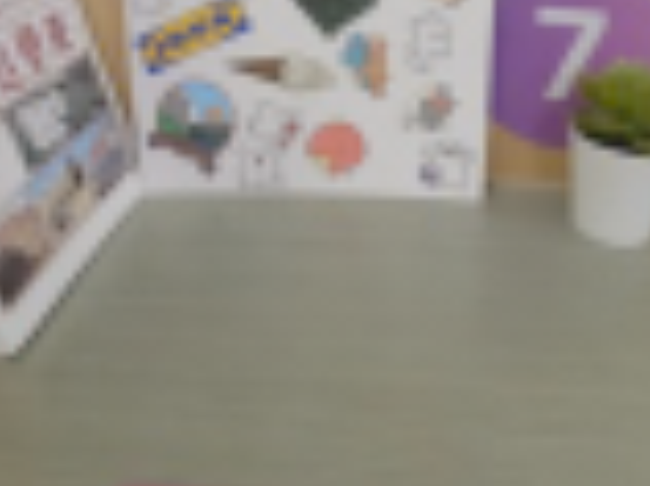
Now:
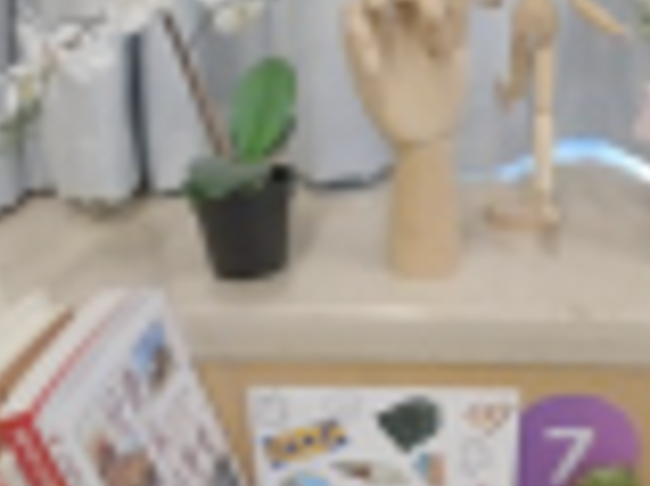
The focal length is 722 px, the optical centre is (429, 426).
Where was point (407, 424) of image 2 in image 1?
out of view
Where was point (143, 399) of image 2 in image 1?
out of view
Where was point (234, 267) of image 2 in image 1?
out of view
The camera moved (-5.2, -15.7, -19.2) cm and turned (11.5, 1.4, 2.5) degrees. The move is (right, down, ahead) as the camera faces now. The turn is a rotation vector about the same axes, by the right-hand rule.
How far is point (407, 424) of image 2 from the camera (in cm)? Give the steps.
Match in image 1: out of view, so can't triangulate
Depth ~ 56.7 cm
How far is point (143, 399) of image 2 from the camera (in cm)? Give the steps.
Match in image 1: out of view, so can't triangulate
Depth ~ 47.0 cm
